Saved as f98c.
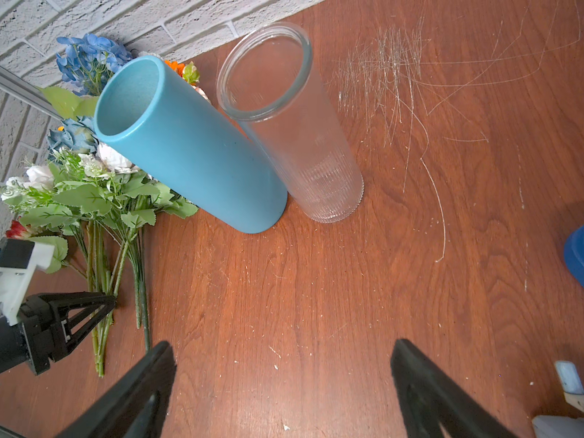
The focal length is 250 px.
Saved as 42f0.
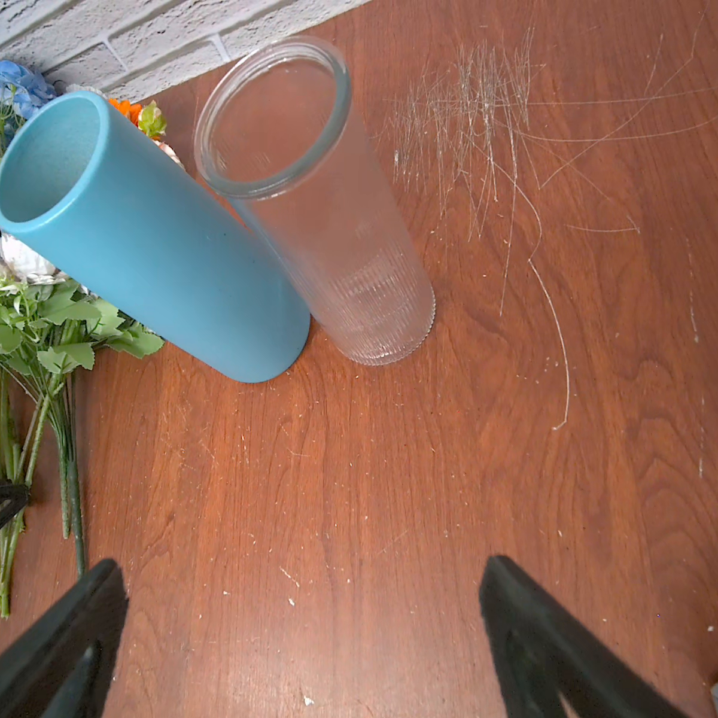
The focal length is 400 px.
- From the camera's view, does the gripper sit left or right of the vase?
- Right
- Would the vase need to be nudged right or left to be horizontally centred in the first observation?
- Right
